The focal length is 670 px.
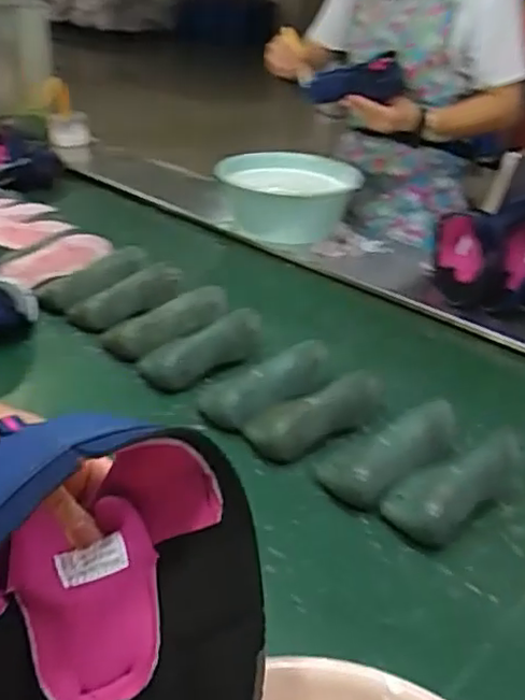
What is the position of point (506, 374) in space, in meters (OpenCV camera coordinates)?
(0.412, 0.043, 1.130)

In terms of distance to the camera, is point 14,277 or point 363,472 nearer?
point 363,472

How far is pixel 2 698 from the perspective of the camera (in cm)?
29.5

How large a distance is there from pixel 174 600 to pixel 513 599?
1.574 ft

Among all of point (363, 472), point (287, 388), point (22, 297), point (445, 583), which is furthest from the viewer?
point (22, 297)

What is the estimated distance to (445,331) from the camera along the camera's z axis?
1230mm

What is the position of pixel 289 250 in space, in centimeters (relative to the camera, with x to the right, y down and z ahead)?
(6.0, -21.7, 147.8)

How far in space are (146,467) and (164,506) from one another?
0.025 m

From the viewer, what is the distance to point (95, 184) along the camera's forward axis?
1.838 meters

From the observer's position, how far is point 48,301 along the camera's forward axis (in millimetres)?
1199

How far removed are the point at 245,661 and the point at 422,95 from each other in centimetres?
148.6

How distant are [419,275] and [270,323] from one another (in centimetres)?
33.7

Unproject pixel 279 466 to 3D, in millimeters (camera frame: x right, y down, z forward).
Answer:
(22, 153, 865)

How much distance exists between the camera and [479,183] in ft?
5.696

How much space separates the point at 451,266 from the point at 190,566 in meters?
1.111

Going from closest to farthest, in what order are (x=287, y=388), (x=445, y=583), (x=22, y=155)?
(x=445, y=583) → (x=287, y=388) → (x=22, y=155)

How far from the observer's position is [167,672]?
0.332 m

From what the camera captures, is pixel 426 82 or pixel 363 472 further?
pixel 426 82

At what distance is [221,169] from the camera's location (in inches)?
61.99

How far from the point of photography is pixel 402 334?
1232 millimetres

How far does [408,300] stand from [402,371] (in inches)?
7.51

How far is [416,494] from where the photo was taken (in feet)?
2.523
